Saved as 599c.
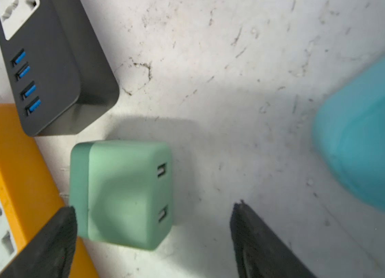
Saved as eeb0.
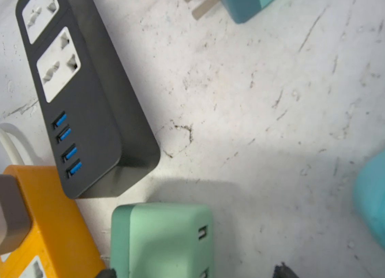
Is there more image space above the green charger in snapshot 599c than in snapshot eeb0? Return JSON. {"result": "no"}
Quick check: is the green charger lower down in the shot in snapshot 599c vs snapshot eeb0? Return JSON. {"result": "no"}
